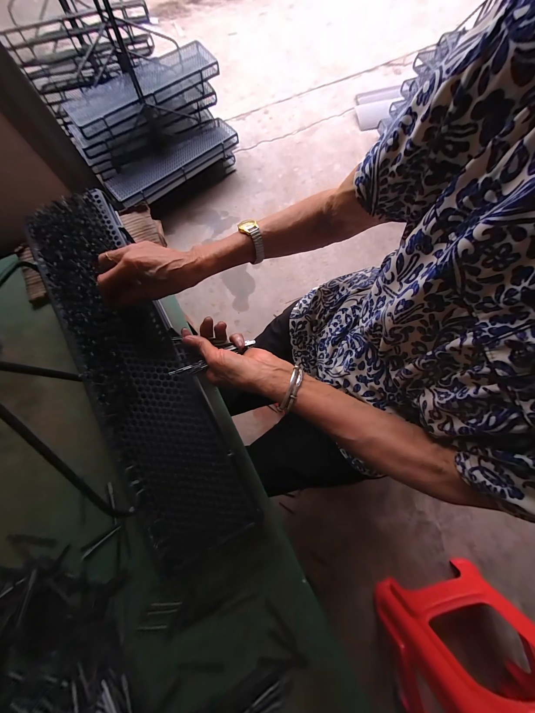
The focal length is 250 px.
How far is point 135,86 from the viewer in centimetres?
97.4

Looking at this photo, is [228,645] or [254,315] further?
[254,315]

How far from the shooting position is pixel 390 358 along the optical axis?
1.008 ft

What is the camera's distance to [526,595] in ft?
2.74

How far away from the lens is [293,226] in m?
0.37

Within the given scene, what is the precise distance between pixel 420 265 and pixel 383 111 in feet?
5.82

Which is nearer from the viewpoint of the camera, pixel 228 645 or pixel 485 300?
pixel 485 300

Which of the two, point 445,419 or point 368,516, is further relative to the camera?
point 368,516

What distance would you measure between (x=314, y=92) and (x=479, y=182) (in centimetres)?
190.5

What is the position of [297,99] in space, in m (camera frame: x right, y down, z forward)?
(0.174, -1.480, 1.415)

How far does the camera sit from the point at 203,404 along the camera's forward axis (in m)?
0.35

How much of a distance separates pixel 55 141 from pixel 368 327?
138.6cm

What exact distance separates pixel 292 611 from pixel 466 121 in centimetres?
57.4

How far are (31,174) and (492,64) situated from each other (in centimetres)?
141.1

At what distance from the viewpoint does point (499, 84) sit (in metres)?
0.15

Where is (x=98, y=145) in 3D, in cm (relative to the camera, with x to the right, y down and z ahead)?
(-70.3, -87.7, 102.5)

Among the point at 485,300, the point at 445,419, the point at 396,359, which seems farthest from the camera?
the point at 396,359

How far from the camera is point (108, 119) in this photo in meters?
0.95

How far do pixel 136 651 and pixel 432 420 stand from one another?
0.50m

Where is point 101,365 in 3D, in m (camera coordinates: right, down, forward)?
(-0.237, 0.013, 0.351)

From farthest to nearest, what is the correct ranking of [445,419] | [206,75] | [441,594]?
[206,75], [441,594], [445,419]

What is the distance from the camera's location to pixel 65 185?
103.5 cm

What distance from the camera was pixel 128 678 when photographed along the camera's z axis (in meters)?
0.33
